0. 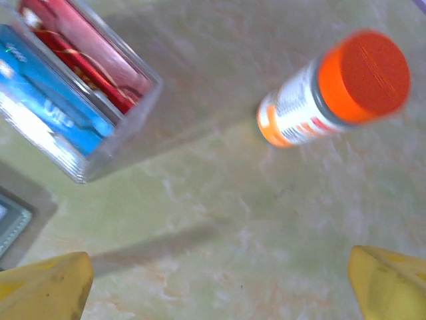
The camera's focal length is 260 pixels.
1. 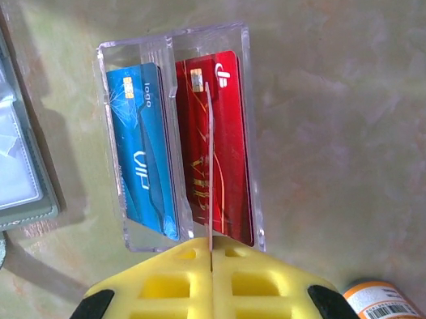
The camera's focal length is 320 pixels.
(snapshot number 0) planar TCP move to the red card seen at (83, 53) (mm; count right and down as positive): -82, -65
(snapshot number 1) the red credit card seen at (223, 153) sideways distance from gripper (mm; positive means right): 6
